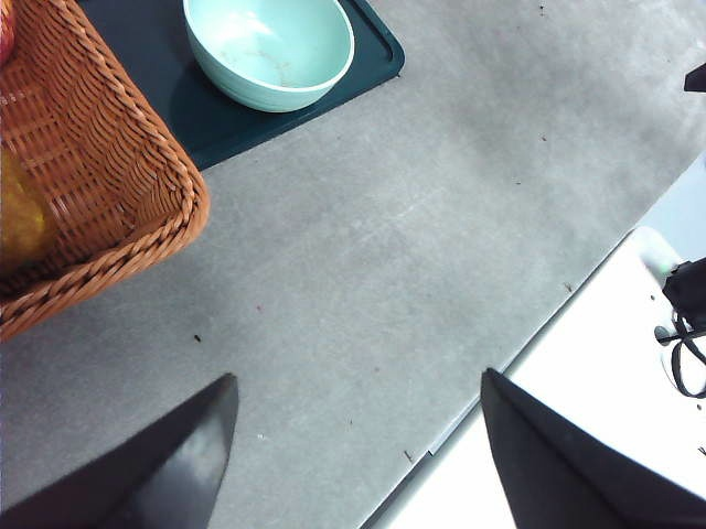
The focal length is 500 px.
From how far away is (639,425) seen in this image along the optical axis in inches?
16.69

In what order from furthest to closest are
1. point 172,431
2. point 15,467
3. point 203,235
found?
1. point 203,235
2. point 15,467
3. point 172,431

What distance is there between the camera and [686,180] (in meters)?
0.590

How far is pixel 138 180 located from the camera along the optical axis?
29.7cm

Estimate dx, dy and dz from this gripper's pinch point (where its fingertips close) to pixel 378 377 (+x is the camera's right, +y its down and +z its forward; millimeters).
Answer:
(11, 49, 227)

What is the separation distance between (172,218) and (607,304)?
0.383 meters

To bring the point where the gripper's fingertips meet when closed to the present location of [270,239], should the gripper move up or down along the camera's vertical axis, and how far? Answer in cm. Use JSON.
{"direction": "up", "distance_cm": 4.8}

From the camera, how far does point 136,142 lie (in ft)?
0.947

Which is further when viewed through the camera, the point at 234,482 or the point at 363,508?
the point at 363,508

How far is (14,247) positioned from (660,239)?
0.557 meters

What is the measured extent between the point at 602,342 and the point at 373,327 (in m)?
0.219

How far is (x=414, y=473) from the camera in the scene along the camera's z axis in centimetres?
33.7

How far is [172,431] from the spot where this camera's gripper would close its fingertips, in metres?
0.047

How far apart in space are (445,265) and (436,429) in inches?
5.07

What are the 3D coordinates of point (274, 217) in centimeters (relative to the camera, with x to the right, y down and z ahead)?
(-6.3, -3.4, 36.3)

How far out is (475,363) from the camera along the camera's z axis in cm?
38.5

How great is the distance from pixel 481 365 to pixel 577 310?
120mm

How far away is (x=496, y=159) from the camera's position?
1.562 feet

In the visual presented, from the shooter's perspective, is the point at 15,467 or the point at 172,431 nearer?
the point at 172,431

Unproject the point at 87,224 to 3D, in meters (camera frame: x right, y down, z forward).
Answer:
(-0.163, -0.024, 0.299)

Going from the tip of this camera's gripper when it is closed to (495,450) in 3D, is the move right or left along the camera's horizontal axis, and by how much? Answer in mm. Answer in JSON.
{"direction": "right", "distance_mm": 28}

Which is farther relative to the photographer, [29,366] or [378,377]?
[378,377]

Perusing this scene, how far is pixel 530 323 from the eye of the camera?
0.419m

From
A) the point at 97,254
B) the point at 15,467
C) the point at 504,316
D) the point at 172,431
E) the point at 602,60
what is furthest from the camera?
the point at 602,60

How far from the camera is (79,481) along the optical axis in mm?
77

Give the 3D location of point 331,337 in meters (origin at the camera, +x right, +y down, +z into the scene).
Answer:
(-0.021, 0.051, 0.347)

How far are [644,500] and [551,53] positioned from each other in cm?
59.9
